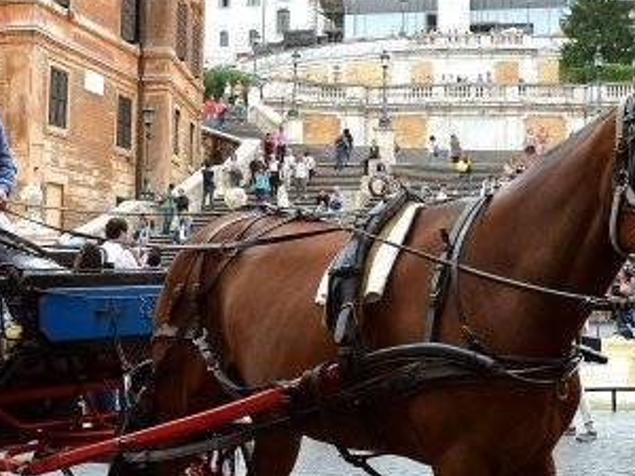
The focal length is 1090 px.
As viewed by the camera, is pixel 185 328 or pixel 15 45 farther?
pixel 15 45

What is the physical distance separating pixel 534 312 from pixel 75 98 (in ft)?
93.6

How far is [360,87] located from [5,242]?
53.7 meters

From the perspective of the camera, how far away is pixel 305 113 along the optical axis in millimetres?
58512

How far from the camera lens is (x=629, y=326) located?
18423 millimetres

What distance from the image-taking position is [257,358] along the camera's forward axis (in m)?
4.38

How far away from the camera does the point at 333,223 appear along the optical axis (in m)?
4.58

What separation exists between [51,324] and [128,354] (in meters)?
0.52

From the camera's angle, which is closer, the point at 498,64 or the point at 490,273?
the point at 490,273

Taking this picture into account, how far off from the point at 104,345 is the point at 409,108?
53596 mm

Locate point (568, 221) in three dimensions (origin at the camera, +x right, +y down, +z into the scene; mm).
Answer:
(796, -54, 3419)

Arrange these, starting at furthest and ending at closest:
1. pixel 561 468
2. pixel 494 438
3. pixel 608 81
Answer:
pixel 608 81
pixel 561 468
pixel 494 438

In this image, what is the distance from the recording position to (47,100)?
2934cm

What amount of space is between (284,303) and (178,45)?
32956 millimetres

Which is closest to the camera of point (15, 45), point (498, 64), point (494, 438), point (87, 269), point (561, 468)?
point (494, 438)

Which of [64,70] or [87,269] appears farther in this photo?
[64,70]

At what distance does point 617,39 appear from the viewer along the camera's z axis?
232ft

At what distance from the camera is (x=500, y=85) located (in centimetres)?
5843

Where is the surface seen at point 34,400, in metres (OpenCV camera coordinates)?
(-1.47, 0.86, 5.87)

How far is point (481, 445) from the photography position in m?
3.38

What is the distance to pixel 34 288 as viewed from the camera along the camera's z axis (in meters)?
5.08

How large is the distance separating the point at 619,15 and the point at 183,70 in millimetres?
42614

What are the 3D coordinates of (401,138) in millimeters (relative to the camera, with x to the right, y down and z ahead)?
(4464, -5264, 57894)
